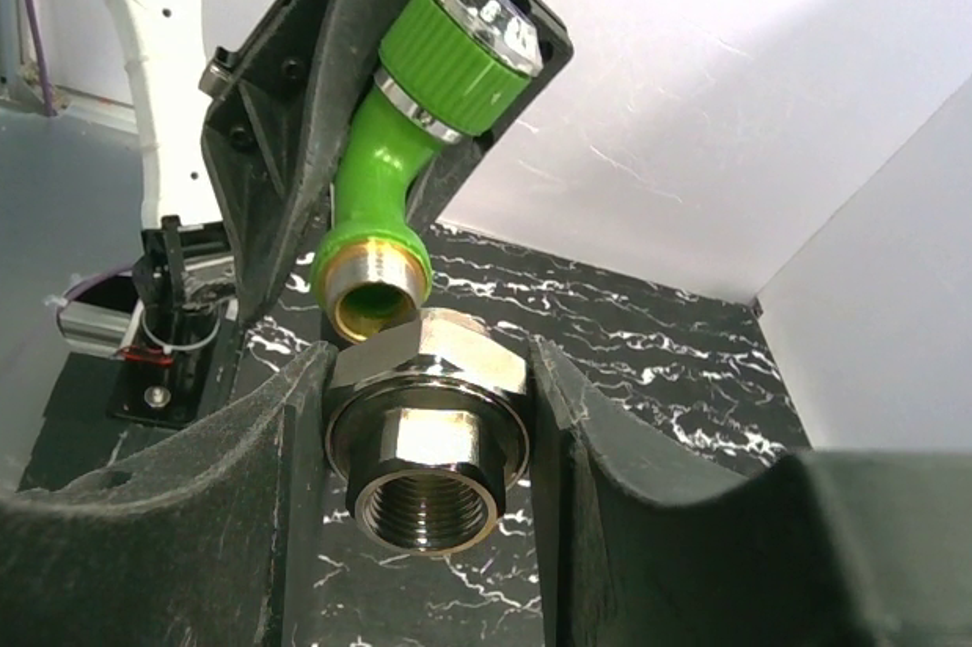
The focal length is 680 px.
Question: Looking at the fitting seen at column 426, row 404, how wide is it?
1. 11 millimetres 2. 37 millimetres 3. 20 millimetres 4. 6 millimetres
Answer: 2.

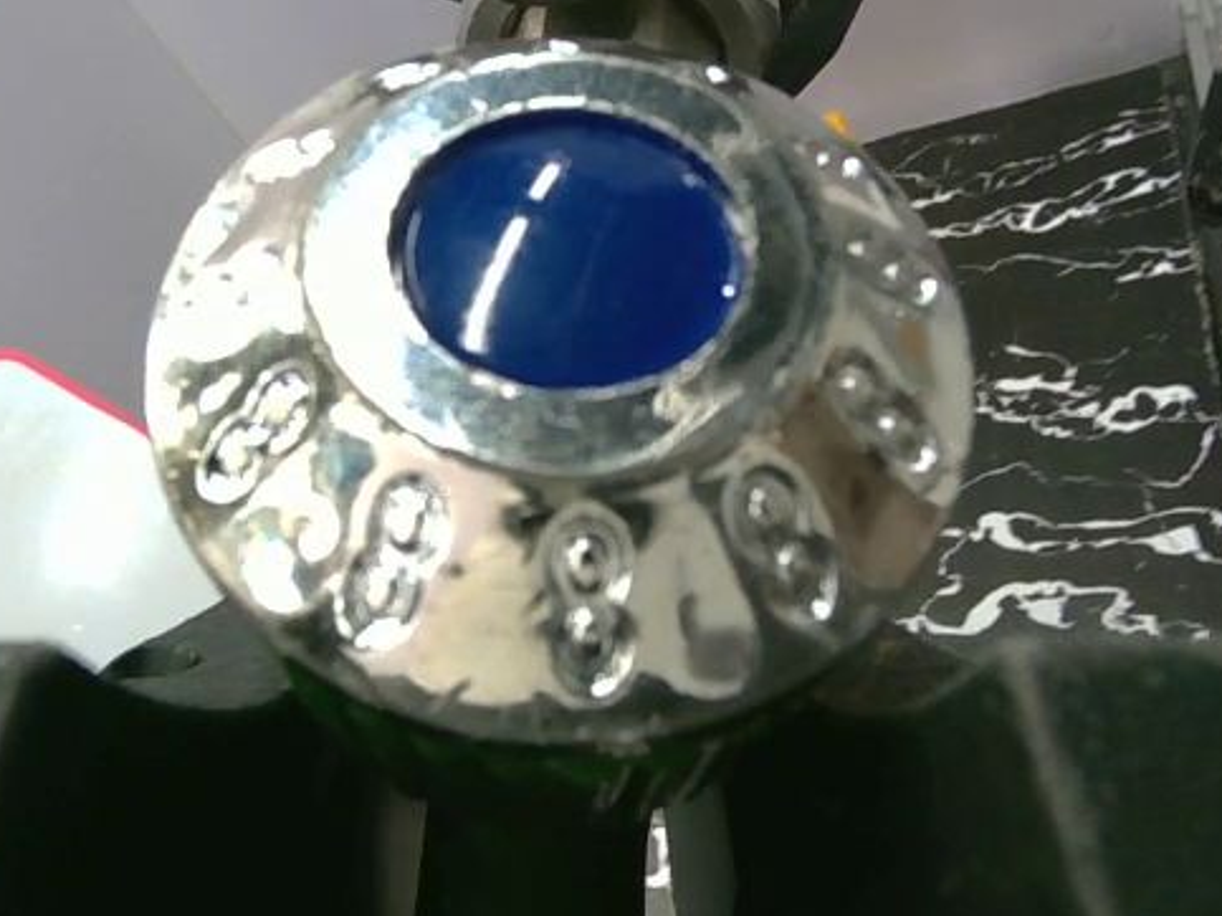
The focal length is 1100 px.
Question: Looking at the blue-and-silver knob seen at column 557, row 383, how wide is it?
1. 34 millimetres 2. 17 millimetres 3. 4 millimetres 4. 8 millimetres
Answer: 1.

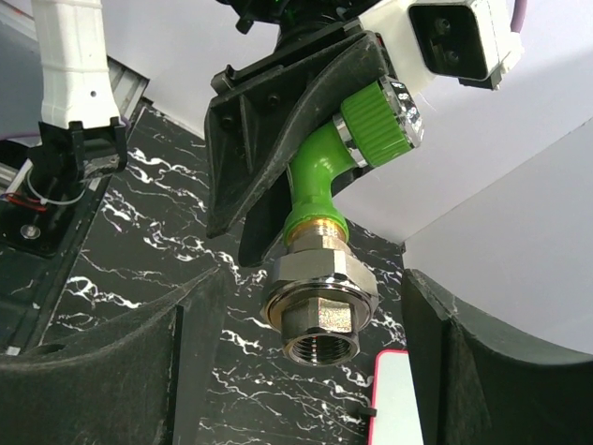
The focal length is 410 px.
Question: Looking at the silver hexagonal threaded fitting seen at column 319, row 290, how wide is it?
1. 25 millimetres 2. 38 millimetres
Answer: 2.

